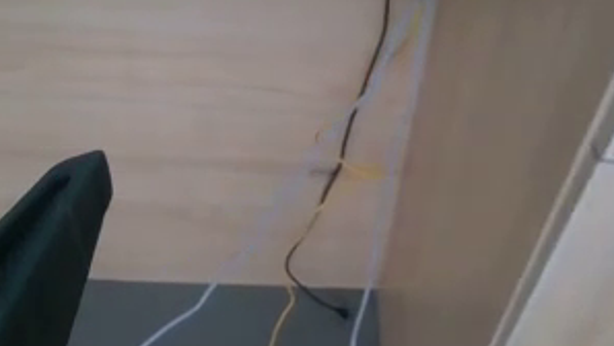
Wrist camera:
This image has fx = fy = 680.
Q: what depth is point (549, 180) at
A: 48.0 centimeters
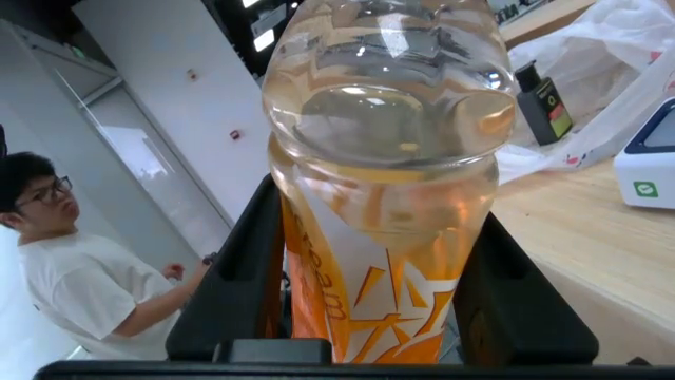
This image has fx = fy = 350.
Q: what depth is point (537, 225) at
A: 39.6 centimeters
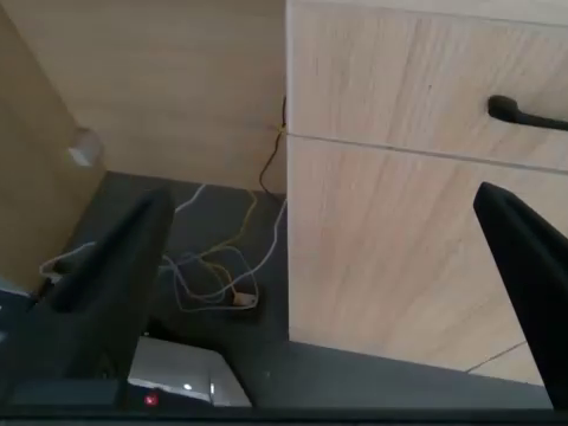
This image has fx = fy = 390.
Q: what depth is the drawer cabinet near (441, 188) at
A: 33.1 centimeters
